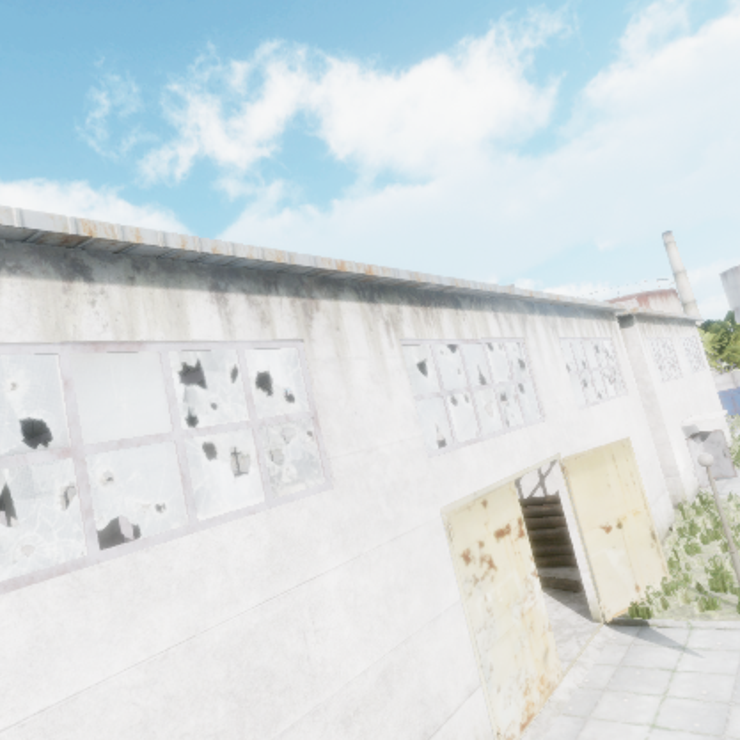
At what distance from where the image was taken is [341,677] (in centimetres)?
702

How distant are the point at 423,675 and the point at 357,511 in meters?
2.54

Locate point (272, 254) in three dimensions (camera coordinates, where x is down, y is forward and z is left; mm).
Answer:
(-1498, 7272, 1283)

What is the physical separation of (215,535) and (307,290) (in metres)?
3.76

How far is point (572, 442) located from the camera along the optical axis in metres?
15.1

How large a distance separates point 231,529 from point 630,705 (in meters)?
8.29

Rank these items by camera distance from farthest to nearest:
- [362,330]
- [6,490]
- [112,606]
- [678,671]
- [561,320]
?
[6,490] > [561,320] > [678,671] > [362,330] > [112,606]

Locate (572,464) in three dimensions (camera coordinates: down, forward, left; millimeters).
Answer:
(2274, 14149, -4866)

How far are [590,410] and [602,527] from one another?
380 centimetres

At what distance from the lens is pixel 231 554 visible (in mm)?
6199

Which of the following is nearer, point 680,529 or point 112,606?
point 112,606

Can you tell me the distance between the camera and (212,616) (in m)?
5.84

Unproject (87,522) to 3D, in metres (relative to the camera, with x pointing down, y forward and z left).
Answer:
(1.41, 5.13, 2.61)

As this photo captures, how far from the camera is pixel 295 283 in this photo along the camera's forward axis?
8.11 m

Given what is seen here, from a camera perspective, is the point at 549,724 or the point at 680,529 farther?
the point at 680,529

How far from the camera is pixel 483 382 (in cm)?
2515

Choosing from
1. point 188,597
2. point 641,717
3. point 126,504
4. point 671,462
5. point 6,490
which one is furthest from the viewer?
point 671,462

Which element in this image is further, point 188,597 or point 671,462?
point 671,462

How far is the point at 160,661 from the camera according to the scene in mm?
5310

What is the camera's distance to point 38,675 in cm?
450

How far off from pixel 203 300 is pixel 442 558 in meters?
5.62

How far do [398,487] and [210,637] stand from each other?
3812 mm

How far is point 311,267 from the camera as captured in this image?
25.8ft
